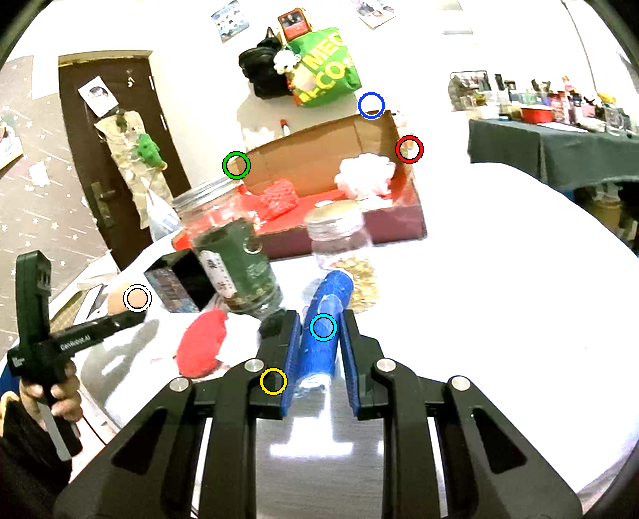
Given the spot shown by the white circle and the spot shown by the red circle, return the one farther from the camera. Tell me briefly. The spot shown by the red circle sits farther back.
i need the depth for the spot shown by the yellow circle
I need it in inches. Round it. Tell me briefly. The spot shown by the yellow circle sits about 3 inches away.
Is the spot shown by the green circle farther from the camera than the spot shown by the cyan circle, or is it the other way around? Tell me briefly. I think the spot shown by the green circle.
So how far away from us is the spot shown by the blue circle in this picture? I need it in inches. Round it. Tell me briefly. 43 inches, roughly.
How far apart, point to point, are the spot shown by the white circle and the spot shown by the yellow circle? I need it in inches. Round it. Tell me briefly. Just about 9 inches.
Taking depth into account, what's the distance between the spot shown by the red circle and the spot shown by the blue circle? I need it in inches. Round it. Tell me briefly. My estimate is 12 inches.
